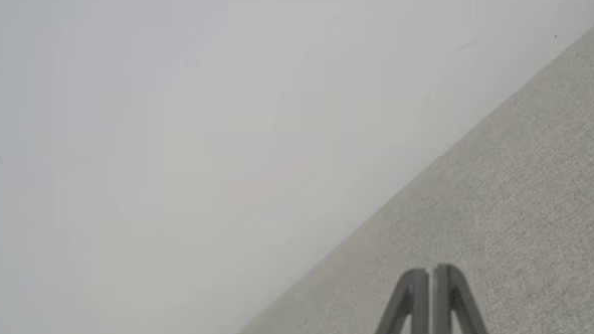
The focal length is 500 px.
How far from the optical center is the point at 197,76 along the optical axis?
1.679ft

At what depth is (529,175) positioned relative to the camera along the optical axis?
0.874ft

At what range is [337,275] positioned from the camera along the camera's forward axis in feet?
1.322

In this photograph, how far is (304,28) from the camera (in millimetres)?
485

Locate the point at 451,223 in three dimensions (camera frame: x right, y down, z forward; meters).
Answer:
(0.097, 0.036, 0.303)

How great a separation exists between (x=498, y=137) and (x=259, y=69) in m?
0.257

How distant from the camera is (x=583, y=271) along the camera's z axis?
194mm

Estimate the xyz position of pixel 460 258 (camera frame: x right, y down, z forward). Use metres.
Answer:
(0.093, 0.053, 0.272)

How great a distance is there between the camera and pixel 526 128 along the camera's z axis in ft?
0.993

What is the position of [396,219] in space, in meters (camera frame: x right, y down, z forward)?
(0.075, 0.041, 0.375)

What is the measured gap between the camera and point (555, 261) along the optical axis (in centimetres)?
21.2

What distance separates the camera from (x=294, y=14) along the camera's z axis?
48.0 centimetres

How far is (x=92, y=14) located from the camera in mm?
500
